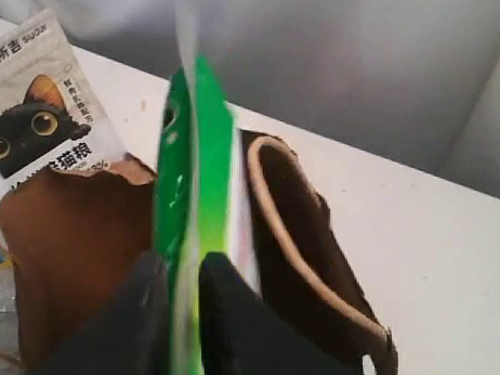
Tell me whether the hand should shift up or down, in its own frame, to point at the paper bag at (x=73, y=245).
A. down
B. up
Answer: A
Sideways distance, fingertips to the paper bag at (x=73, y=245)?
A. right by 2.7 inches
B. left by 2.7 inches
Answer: B
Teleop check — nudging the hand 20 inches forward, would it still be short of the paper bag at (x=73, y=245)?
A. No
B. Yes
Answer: A
